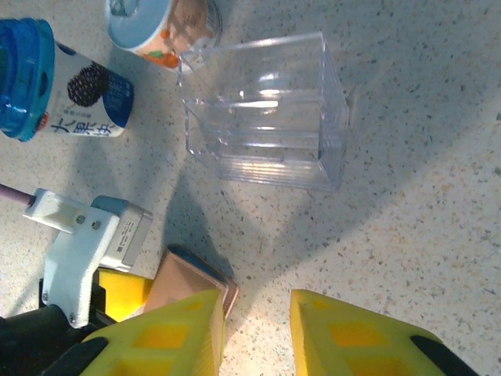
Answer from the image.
* **move to the small cup at (160, 23) in tool frame:** Left: 68 mm / up: 84 mm / forward: 183 mm.
* **move to the blue-capped bottle at (54, 85) in tool frame:** Left: 163 mm / up: 40 mm / forward: 190 mm.
